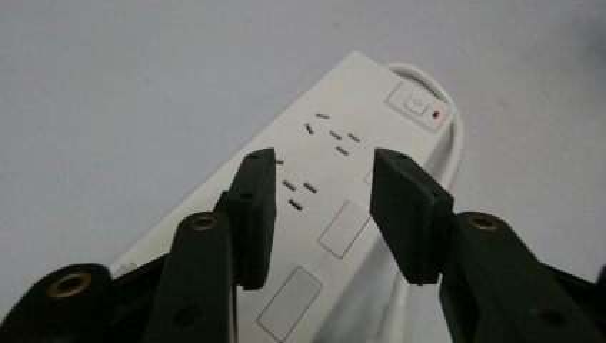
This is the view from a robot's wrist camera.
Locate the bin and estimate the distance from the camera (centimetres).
not in this picture
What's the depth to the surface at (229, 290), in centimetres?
roughly 6 cm
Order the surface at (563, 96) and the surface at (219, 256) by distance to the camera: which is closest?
the surface at (219, 256)
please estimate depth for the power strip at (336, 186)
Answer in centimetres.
roughly 17 cm
